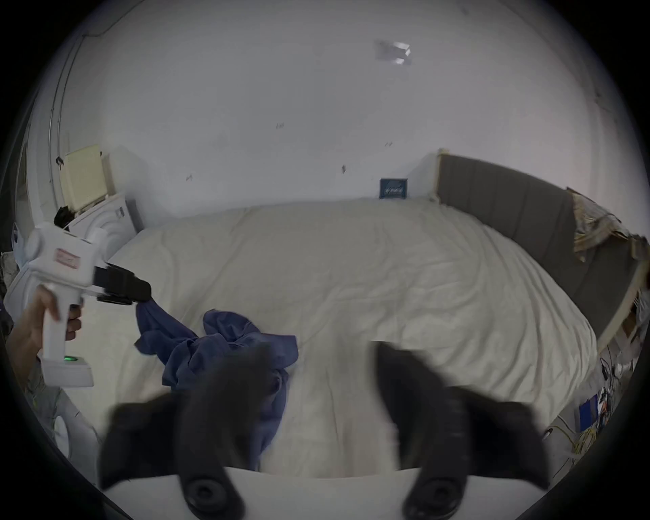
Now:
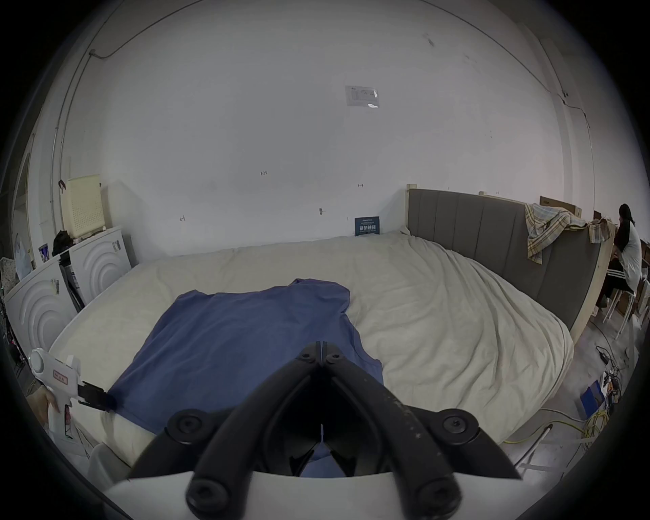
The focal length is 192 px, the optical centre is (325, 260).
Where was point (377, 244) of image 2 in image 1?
[407, 210]
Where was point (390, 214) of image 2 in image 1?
[418, 178]
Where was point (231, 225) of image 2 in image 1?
[243, 182]
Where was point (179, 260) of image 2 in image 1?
[186, 222]
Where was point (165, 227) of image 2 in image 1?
[170, 188]
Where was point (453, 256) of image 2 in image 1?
[491, 233]
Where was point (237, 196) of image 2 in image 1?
[250, 150]
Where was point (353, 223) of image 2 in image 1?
[378, 184]
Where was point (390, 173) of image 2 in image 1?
[421, 134]
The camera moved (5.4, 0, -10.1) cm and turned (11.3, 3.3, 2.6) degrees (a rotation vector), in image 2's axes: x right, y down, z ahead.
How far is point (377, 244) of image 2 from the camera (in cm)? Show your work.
Same point in image 1: (407, 210)
Lens distortion: too large to triangulate
Depth ≈ 100.4 cm
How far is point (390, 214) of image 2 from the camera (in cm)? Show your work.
Same point in image 1: (418, 178)
Lens distortion: too large to triangulate
Depth ≈ 127.5 cm
